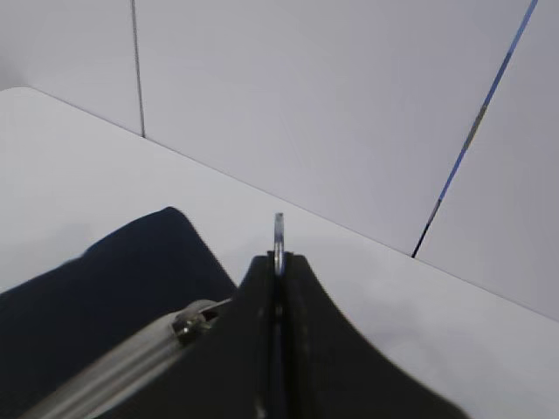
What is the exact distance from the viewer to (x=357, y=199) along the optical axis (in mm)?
501

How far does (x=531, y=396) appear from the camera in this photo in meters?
0.363

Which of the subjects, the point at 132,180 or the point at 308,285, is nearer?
the point at 308,285

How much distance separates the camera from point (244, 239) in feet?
1.546

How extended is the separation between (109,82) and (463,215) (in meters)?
0.484

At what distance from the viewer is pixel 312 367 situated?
68 mm

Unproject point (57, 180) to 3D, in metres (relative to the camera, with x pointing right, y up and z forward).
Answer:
(-0.269, 0.016, 0.519)

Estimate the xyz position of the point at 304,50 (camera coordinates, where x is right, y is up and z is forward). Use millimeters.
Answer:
(24, 148, 443)

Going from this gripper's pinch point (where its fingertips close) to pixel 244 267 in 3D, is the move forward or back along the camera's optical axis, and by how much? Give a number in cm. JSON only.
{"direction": "forward", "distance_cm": 31.9}

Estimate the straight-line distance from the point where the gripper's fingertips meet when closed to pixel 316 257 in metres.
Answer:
0.349

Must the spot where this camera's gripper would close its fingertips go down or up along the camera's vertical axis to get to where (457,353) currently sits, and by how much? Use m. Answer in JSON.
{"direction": "down", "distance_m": 0.118}

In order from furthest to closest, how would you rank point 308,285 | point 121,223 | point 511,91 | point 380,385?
point 121,223, point 511,91, point 308,285, point 380,385

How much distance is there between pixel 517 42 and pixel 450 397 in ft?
0.972

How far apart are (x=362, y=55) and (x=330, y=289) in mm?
233

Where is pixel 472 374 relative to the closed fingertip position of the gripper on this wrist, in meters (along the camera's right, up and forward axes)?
(0.165, -0.131, 0.252)

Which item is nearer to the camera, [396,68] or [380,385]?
[380,385]

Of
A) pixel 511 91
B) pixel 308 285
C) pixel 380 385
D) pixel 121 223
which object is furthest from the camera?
pixel 121 223

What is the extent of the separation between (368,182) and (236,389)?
436 millimetres

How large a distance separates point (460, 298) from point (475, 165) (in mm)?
136

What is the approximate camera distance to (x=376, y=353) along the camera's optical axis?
73mm

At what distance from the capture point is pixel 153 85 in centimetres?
56.3

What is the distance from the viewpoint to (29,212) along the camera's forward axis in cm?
47.1

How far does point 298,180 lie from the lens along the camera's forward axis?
1.731 feet

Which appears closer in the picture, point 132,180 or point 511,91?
point 511,91

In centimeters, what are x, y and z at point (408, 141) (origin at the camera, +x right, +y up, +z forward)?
(13.0, 5.3, 43.9)

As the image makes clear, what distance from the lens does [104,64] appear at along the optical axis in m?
0.581

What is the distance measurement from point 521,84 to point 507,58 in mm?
26
